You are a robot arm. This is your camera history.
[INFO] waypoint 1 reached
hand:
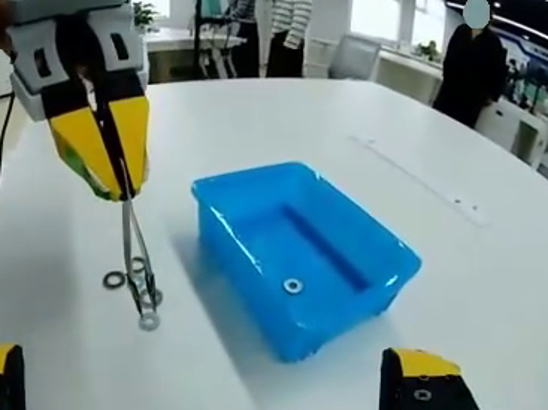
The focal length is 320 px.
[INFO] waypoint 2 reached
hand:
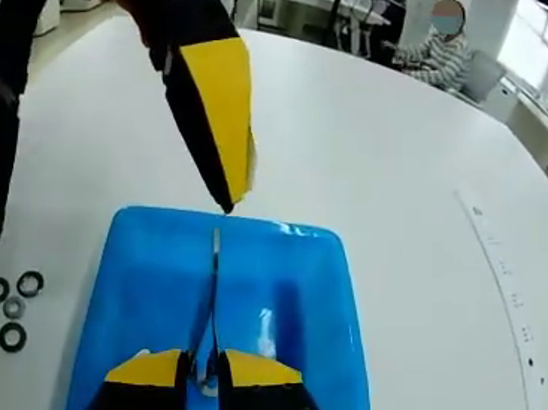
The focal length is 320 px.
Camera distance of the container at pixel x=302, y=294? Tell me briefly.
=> 18.9 centimeters or so.
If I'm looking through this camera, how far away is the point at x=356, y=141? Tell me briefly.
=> About 37.2 centimeters from the camera.
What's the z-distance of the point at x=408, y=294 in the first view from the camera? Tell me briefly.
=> Close to 26.3 centimeters.
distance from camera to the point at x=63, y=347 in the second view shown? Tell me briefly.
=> It's roughly 13.1 centimeters from the lens.
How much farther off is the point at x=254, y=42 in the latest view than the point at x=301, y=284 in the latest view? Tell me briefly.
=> Around 36.8 centimeters deeper.
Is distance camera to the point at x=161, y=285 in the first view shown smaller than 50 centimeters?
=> yes
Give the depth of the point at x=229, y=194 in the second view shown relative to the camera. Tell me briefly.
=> Looks like 8.5 centimeters.
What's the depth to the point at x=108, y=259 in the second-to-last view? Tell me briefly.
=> It's about 24.0 centimeters away.
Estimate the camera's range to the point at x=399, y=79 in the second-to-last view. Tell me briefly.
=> Depth: 294.9 centimeters.
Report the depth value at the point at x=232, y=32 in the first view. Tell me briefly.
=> That's 214.7 centimeters.
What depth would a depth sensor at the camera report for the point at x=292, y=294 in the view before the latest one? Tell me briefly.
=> The depth is 24.1 centimeters.
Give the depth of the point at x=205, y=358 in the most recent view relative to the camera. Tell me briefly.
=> That's 15.2 centimeters.
